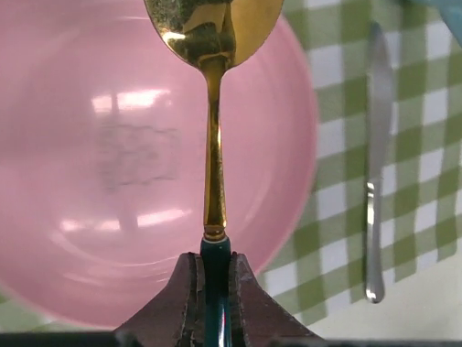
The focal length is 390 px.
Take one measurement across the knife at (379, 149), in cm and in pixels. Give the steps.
Actual size ≈ 23.7 cm
Endpoints: (377, 302), (382, 30)
Apparent size = √((382 - 377)² + (302 - 30)²) = 272 px
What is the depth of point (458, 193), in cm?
39.0
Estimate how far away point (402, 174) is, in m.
0.343
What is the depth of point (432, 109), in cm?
33.5
